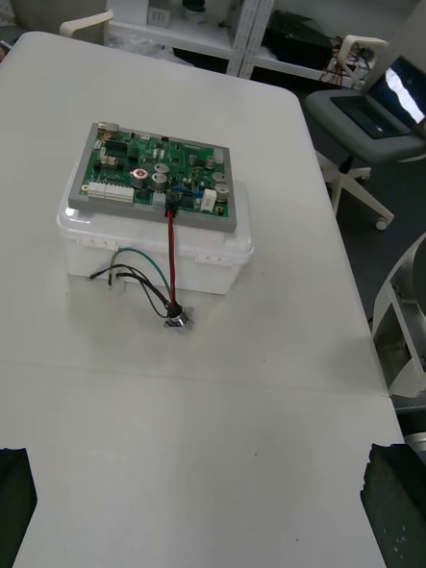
1. how far is the spot at [209, 493] from the socket seen at [177, 322] in real life
Answer in centimetres. A rough figure will do.
21 cm.
2. How far is the spot at [77, 564] from where the picture was taken? Answer in centimetres. A rough figure will do.
34 cm.
3. What's the depth of the spot at [184, 41] in this frame? Answer in centimetres. A rough figure will do.
254 cm.
4. Check whether the distance from the camera to the socket seen at [177, 322] is below 90 cm.
Yep.
5. I want to know how far the spot at [209, 493] is from the camera. Answer in centimetres. A rough figure will do.
40 cm.
6. Determine the distance from the spot at [378, 319] to the spot at [363, 151]. Answer in centimetres. A rough figure will do.
116 cm.
7. At what distance from the camera does the spot at [260, 382] appear? Answer in centimetres. A rough figure will do.
50 cm.
8. How far off is the spot at [363, 151] from whoever took this picture? Answer in centimetres. A rough figure will do.
150 cm.
